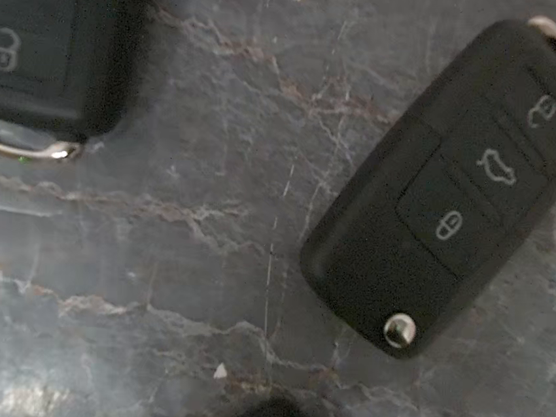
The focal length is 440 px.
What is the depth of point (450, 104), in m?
0.081
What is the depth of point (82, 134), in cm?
8.0
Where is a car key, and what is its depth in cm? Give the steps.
Location: (481, 155)
Edges: (393, 125), (526, 236)
Span in the image = sqrt((526 - 393)^2 + (236 - 125)^2) = 173 px
True span ≈ 3.4 cm
Distance from the camera = focal length * true span / span in the image = 440 * 3.4 / 173 = 8.6 cm
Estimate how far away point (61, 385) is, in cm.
9.7
